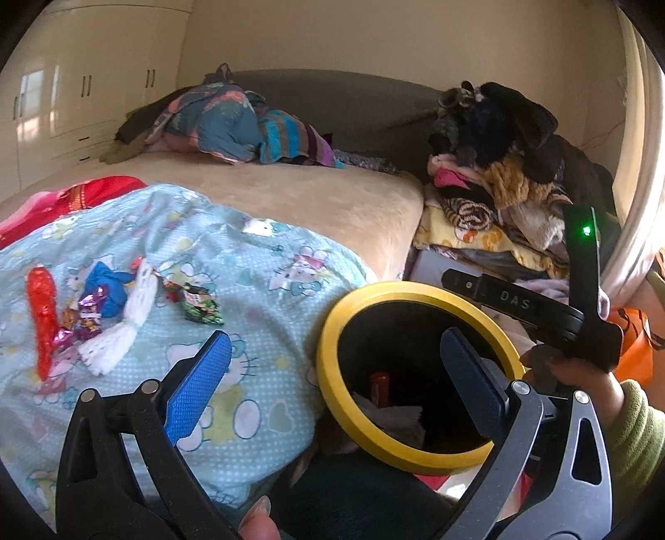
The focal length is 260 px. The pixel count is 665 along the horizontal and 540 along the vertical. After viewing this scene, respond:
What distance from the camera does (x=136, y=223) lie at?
1.321ft

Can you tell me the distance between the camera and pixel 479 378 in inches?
2.87

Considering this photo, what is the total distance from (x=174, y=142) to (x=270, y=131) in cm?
62.6

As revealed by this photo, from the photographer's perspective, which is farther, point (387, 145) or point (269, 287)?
point (387, 145)

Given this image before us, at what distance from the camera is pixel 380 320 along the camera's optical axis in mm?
357

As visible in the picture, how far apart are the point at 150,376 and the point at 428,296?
37.0 centimetres

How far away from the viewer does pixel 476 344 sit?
1.059 ft

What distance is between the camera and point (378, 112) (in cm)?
135.7

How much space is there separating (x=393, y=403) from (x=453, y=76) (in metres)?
1.868

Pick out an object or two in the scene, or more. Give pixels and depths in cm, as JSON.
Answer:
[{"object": "beige bed", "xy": [316, 199], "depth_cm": 71.9}, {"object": "light blue cartoon blanket", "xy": [258, 290], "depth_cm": 32.1}]

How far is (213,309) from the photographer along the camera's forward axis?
272mm

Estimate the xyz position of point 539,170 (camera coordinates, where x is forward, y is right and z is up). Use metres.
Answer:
(0.645, 0.738, 0.336)

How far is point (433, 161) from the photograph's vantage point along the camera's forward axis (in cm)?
95.3

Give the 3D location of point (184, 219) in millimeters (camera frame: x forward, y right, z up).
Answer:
(411, -273, 83)

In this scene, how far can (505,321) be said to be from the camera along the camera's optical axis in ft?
2.154

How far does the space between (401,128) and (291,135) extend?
70.0 cm

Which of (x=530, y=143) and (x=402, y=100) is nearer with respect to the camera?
(x=530, y=143)

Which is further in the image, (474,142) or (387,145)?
(387,145)
